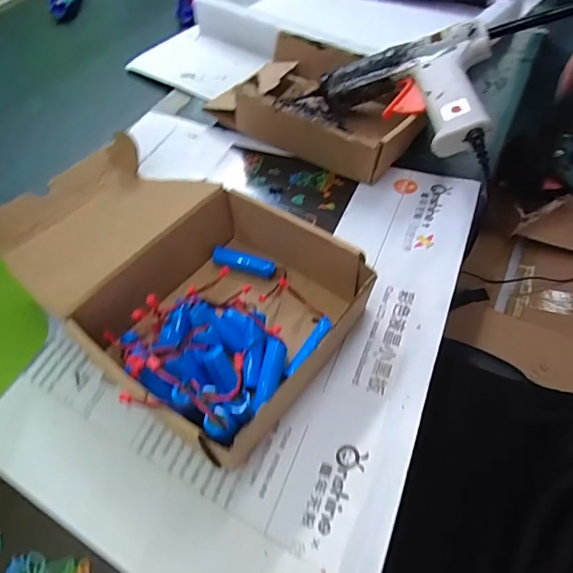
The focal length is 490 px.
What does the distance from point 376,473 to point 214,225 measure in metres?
0.225

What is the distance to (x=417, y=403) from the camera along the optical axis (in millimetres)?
329

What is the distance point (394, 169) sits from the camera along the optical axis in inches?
18.73

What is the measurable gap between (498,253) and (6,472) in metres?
0.909

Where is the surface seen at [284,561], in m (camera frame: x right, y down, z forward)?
(-0.001, 0.150, 0.276)

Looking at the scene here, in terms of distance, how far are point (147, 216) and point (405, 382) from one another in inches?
9.52

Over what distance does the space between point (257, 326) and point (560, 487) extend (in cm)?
27.3

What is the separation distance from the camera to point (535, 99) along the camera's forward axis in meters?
0.988

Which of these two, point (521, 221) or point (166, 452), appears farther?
point (521, 221)

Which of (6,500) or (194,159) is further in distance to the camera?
(194,159)

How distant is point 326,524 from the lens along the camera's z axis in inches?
11.31

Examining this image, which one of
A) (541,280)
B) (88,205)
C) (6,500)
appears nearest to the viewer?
(6,500)

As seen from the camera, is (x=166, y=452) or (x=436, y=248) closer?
(x=166, y=452)

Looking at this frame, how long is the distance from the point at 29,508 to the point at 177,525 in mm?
90

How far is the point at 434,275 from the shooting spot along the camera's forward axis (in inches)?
15.58

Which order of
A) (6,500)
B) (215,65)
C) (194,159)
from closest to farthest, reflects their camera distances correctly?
(6,500) → (194,159) → (215,65)

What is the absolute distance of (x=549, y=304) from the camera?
0.867 metres

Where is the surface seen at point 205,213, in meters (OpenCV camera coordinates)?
(-0.065, -0.059, 0.395)

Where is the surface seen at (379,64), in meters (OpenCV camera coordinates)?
(0.093, -0.222, 0.485)

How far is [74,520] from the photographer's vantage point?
0.965ft

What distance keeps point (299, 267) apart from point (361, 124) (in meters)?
0.217

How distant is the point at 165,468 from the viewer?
0.312 metres

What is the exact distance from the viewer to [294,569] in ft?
0.895
